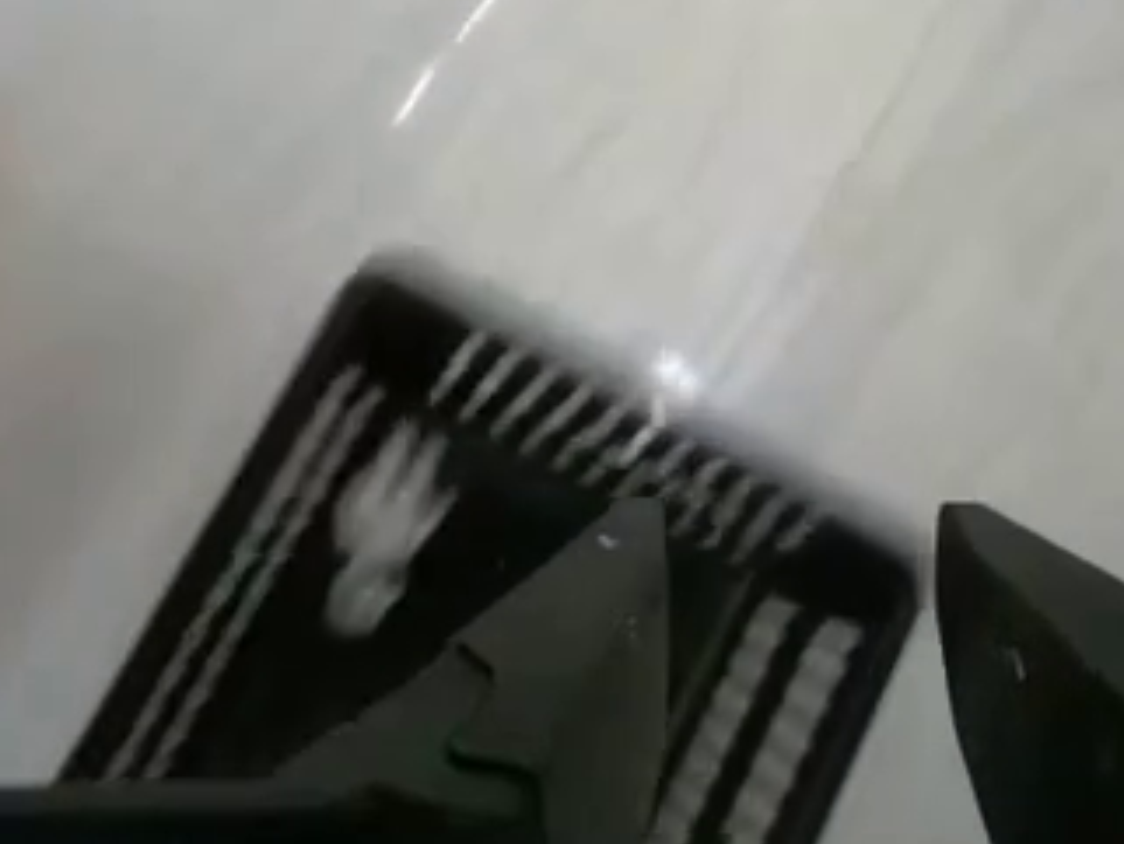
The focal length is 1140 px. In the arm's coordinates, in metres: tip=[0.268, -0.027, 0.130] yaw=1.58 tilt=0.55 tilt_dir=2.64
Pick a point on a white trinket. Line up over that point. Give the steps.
White trinket: pixel (386, 527)
Spot straight below the gripper: (570, 523)
Error right in the picture ≈ -0.038 m
Error up in the picture ≈ 0.000 m
Picture right, in the arm's axes = (cos(yaw), sin(yaw)) = (cos(1.58), sin(1.58)) = (-0.009, 1.000)
Picture up, in the arm's axes = (-sin(yaw), cos(yaw)) = (-1.000, -0.009)
Move = error right × picture right + error up × picture up = -0.038 × (-0.009, 1.000) + 0.000 × (-1.000, -0.009) = (0.000, -0.038) m
Target = tip + move = (0.268, -0.027) + (0.000, -0.038) = (0.268, -0.065) m
Length of the move = √(0.000² + (-0.038)²) = 0.038 m
Lined up before the move (within 0.02 m)? 0.038 ≥ 0.02, so no
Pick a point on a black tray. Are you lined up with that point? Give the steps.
Black tray: pixel (449, 485)
Spot straight below the gripper: (570, 523)
Error right in the picture ≈ -0.026 m
Error up in the picture ≈ 0.008 m
Picture right, in the arm's axes = (cos(yaw), sin(yaw)) = (cos(1.58), sin(1.58)) = (-0.009, 1.000)
Picture up, in the arm's axes = (-sin(yaw), cos(yaw)) = (-1.000, -0.009)
Move = error right × picture right + error up × picture up = -0.026 × (-0.009, 1.000) + 0.008 × (-1.000, -0.009) = (-0.008, -0.026) m
Target = tip + move = (0.268, -0.027) + (-0.008, -0.026) = (0.260, -0.053) m
Length of the move = √((-0.008)² + (-0.026)²) = 0.027 m
Lined up (within 0.02 m)? 0.027 ≥ 0.02, so no
